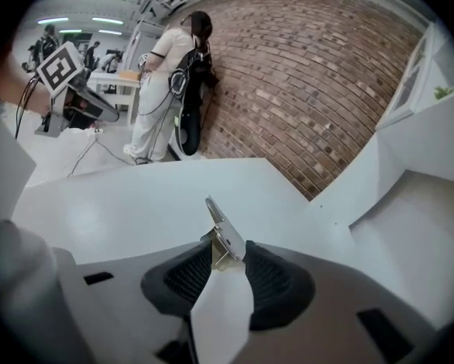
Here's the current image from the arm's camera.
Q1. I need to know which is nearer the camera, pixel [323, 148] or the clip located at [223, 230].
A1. clip located at [223, 230]

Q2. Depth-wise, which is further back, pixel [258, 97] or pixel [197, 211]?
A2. pixel [258, 97]

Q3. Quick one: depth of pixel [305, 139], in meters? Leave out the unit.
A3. 0.599

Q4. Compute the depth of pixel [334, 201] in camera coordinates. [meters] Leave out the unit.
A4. 0.445

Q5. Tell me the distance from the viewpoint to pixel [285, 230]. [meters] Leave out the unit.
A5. 0.283

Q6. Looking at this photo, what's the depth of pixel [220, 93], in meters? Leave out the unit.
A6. 0.892

